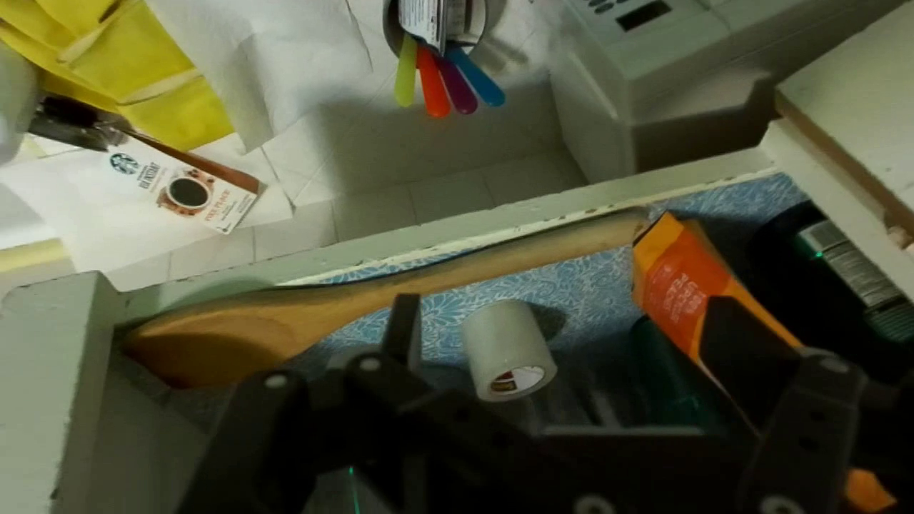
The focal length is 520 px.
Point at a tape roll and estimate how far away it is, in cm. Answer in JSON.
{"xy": [512, 365], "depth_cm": 33.7}
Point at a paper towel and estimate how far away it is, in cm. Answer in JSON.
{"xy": [277, 52], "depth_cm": 55.0}
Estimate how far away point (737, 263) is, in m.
0.42
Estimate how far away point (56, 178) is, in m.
0.60
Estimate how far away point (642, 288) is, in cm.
37.2
